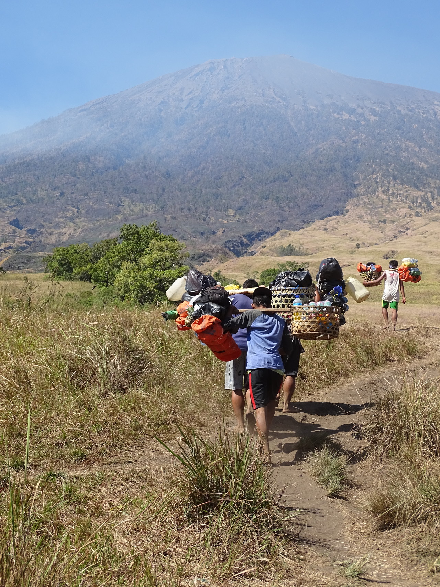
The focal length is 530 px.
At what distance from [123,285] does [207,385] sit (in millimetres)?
16587

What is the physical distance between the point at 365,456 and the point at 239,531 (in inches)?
89.5

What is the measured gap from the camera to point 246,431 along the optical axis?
179 inches

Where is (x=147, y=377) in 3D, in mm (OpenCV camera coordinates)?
(-991, 1148, 7195)

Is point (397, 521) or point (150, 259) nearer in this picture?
point (397, 521)

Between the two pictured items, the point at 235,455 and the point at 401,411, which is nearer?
the point at 235,455

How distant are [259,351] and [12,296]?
19.1ft

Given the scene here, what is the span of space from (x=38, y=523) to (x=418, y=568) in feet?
8.59

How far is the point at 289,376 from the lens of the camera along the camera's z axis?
711 centimetres

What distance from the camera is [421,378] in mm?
5902

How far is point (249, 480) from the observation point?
4004 mm

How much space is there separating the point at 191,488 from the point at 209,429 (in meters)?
2.57

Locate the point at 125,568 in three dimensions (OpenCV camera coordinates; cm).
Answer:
(-57, 166, 319)

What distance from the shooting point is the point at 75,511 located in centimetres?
397

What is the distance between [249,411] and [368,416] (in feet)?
4.56

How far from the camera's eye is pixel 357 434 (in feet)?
20.6

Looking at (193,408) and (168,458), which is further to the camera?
(193,408)

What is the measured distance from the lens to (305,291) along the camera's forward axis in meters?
5.75

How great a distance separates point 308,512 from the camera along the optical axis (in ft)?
14.9

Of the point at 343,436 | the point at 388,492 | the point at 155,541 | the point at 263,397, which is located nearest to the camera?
the point at 155,541

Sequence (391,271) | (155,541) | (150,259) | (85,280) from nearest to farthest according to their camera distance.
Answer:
(155,541)
(391,271)
(150,259)
(85,280)

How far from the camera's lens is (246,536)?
3.71 m

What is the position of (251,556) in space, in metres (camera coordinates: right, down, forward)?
(0.21, 1.76, 3.54)
